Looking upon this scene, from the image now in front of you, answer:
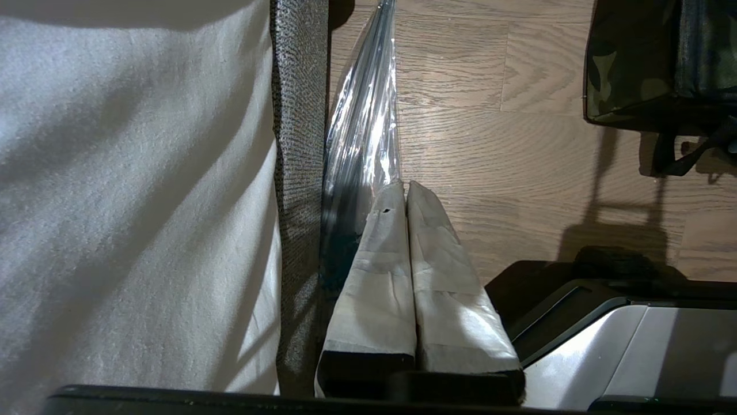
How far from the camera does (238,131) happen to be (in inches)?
7.54

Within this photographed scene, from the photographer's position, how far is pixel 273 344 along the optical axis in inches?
9.64

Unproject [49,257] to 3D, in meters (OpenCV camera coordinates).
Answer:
(-0.073, 0.010, 0.085)

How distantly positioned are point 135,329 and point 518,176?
1.866 feet

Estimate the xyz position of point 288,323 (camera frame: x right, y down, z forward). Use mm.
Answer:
(-65, 90, 303)

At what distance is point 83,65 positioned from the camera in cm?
9.0

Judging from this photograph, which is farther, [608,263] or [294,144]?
[608,263]

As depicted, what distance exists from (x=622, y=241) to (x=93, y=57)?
698mm

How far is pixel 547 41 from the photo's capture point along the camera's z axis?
55.8cm

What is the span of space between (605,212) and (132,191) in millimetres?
656

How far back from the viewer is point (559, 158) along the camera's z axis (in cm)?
58.1

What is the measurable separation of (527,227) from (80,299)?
0.600 m

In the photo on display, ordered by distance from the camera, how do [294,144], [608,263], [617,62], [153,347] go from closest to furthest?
[153,347] < [294,144] < [617,62] < [608,263]

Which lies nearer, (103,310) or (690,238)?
(103,310)

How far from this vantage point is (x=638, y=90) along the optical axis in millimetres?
456

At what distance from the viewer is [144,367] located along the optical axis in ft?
0.403

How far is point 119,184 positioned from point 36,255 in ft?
0.097

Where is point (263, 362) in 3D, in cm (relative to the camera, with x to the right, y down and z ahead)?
(-6.5, 9.2, 22.9)

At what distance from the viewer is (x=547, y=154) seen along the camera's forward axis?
581 millimetres

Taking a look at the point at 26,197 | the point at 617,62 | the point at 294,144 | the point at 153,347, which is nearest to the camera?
the point at 26,197

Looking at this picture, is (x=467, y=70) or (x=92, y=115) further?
(x=467, y=70)

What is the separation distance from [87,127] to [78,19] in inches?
0.99

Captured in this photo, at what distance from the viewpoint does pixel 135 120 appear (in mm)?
110
